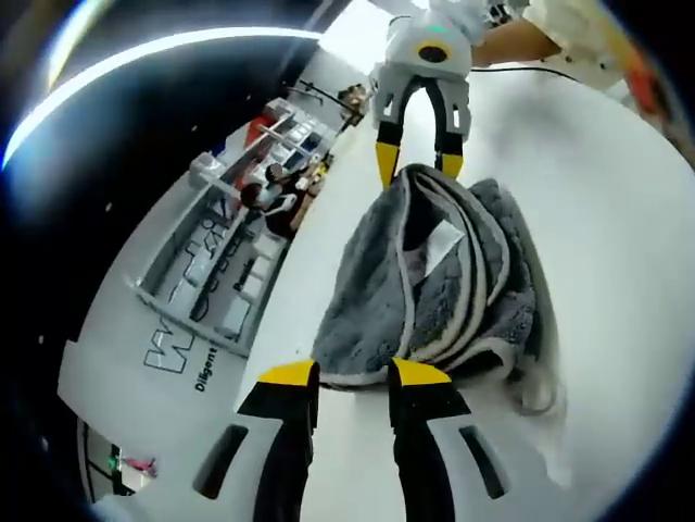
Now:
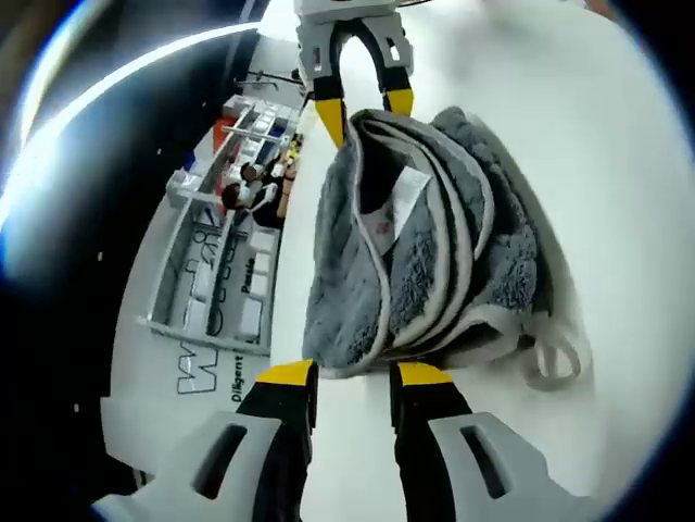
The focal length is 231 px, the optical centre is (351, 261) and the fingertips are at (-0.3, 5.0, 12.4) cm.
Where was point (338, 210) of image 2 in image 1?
[372, 240]
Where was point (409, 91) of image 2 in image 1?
[461, 158]
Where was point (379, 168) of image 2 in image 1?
[420, 216]
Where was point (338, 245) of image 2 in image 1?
[367, 270]
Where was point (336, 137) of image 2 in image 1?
[385, 178]
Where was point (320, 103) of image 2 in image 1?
[380, 145]
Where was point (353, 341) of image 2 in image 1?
[377, 353]
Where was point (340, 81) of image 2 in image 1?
[402, 129]
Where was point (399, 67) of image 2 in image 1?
[457, 134]
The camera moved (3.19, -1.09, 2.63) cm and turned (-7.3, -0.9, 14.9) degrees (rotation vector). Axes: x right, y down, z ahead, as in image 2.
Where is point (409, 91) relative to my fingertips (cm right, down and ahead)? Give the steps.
In image 1: (461, 158)
Lens distortion: too large to triangulate
Depth by eye ≈ 14.2 cm
Right of the camera ≈ 4.6 cm
Down from the camera ≈ -13.4 cm
Offset = (right, down, depth) - fingertips = (4.6, -13.4, 14.2) - (-0.3, 5.0, 12.4) = (4.9, -18.4, 1.8) cm
Would the fingertips close on that exact spot? no
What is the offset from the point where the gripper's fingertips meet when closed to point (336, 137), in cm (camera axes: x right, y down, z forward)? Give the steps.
In image 1: (385, 178)
Lens distortion: too large to triangulate
Depth by eye ≈ 16.8 cm
Right of the camera ≈ -1.3 cm
Down from the camera ≈ -10.0 cm
Offset = (right, down, depth) - fingertips = (-1.3, -10.0, 16.8) - (-0.3, 5.0, 12.4) = (-1.0, -15.0, 4.4) cm
Would the fingertips close on that exact spot? no
